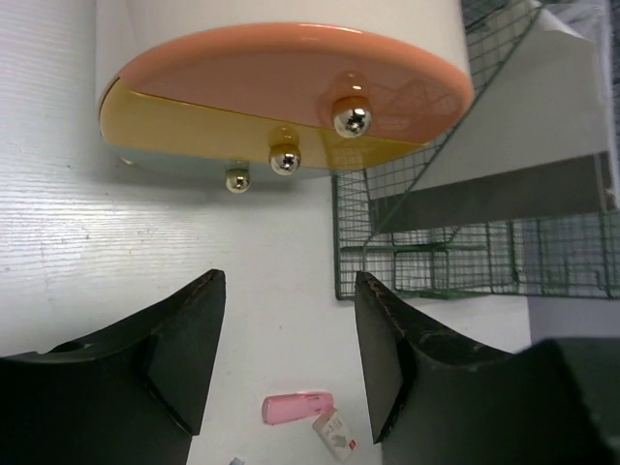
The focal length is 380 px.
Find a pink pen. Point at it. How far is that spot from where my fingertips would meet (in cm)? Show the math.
Where the fingertips would meet: pixel (289, 279), depth ~ 14.9 cm
Pink pen: pixel (289, 407), depth ~ 39.6 cm
Ahead = object depth - fingertip depth = 39.6 - 14.9 = 24.7 cm
Right of the fingertips ~ -0.9 cm
Down from the fingertips ~ 16.2 cm
Total distance = sqrt(ahead**2 + right**2 + down**2) = sqrt(24.7**2 + (-0.9)**2 + 16.2**2) = 29.6 cm
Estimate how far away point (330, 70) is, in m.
0.170
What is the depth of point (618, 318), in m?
0.618
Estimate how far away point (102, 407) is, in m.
0.061
